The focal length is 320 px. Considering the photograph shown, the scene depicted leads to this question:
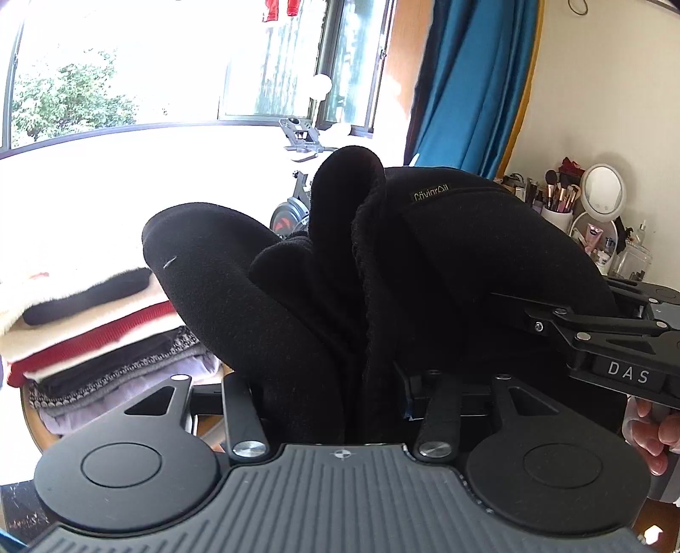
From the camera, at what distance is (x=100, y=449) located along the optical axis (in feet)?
0.157

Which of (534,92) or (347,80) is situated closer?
(534,92)

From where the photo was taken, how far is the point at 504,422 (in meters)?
0.066

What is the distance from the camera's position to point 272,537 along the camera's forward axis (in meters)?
0.037

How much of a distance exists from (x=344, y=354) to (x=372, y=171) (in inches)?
2.98

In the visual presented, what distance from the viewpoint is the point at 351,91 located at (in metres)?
2.146

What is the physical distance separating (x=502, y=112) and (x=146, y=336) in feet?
3.384

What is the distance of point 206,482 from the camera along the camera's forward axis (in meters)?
0.047

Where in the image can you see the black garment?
[383,277]

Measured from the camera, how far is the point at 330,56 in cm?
201.6

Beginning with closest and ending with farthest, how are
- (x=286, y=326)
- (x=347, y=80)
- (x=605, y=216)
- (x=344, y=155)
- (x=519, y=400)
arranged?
(x=519, y=400) → (x=286, y=326) → (x=344, y=155) → (x=605, y=216) → (x=347, y=80)

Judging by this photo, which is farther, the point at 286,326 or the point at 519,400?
the point at 286,326

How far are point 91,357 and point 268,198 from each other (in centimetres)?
190.5

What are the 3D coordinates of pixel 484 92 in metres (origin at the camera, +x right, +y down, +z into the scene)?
(0.350, -0.460, 0.616)

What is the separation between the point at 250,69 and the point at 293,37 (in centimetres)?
44.0

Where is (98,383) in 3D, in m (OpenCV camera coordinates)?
(-0.562, 0.235, 0.545)

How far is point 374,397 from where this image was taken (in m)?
0.110

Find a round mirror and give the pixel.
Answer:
(604, 192)

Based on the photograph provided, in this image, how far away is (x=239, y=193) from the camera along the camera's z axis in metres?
2.084
